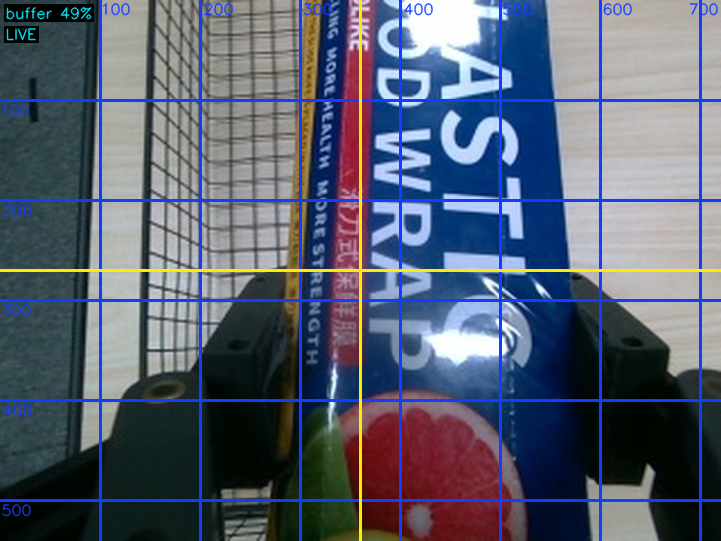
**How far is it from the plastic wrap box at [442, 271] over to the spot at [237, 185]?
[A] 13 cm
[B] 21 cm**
[B] 21 cm

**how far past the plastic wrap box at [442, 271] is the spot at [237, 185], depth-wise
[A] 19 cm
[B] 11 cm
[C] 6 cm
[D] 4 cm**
[A] 19 cm

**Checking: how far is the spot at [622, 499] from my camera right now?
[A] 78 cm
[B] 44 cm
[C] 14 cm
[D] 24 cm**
[D] 24 cm

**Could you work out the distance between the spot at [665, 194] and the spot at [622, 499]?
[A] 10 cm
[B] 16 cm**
[B] 16 cm

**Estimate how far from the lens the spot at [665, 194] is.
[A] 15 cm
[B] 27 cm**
[B] 27 cm

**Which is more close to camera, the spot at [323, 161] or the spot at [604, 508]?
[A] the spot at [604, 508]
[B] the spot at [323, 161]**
[B] the spot at [323, 161]

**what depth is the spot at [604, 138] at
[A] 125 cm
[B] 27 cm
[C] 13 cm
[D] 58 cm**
[B] 27 cm

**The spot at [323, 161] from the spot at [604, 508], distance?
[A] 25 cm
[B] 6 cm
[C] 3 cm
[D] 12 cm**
[A] 25 cm

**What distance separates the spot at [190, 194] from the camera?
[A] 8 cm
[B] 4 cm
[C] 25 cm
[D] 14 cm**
[C] 25 cm

